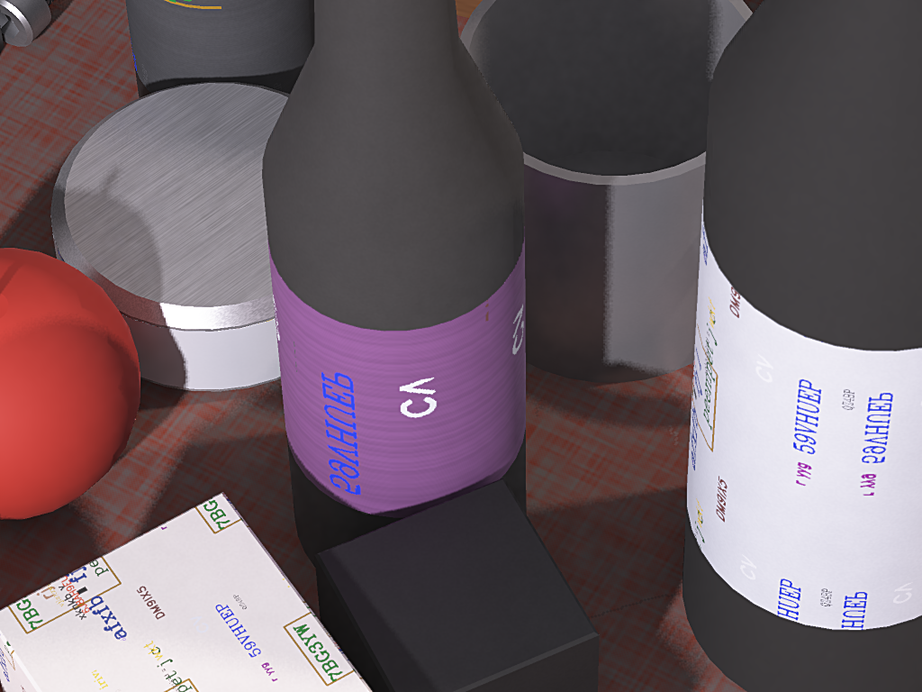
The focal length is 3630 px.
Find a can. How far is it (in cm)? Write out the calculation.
Location: (179, 230)
Opposite edges: (162, 385), (172, 88)
Size in pixels = √((172 - 162)² + (385 - 88)²) = 297 px
Physical size ≈ 8.3 cm
Depth = focal length × physical size / size in pixels = 3630 × 8.3 / 297 = 101.4 cm
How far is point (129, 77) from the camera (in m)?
1.03
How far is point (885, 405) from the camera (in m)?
0.80
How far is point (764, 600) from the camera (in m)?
0.87
